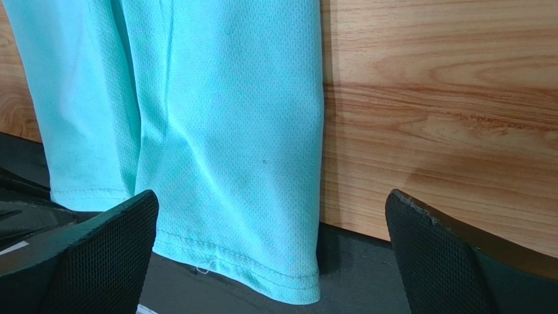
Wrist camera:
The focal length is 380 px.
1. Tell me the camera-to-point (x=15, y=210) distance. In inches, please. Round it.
10
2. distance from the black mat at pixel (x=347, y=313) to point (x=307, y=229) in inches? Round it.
2
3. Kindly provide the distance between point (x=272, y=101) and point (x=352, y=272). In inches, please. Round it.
4
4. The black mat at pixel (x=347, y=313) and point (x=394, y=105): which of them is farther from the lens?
black mat at pixel (x=347, y=313)
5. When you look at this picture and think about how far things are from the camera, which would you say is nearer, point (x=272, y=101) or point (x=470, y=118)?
point (x=470, y=118)
